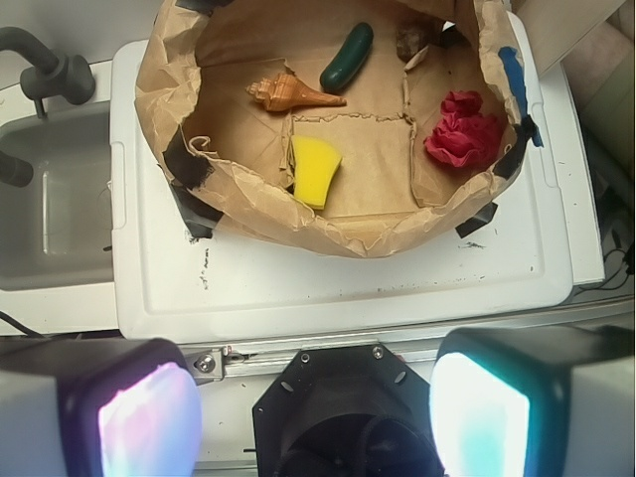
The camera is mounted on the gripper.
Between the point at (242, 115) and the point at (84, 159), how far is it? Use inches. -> 8.5 inches
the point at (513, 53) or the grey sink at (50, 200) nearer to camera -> the point at (513, 53)
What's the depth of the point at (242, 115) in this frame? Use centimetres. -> 29.5 centimetres
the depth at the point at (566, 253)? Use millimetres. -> 274 millimetres
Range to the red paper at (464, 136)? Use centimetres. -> 24.7 centimetres
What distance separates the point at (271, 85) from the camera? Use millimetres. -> 273 millimetres
